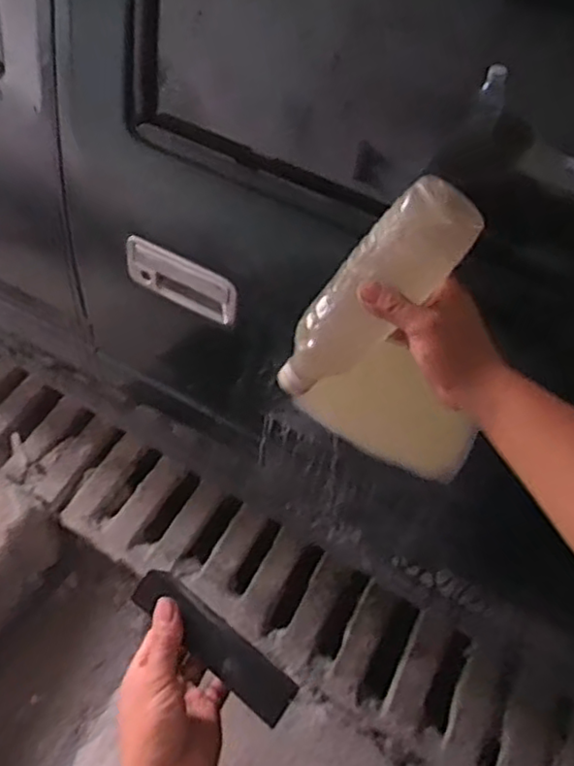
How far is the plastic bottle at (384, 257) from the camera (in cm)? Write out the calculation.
Edges: (463, 193), (289, 396)
Real size: about 22.2 cm
Size in the image = sqrt((463 - 289)^2 + (396 - 193)^2) = 267 px
Focal length: about 650 px
Distance from the camera = focal length * real size / size in the image = 650 * 22.2 / 267 = 54.0 cm
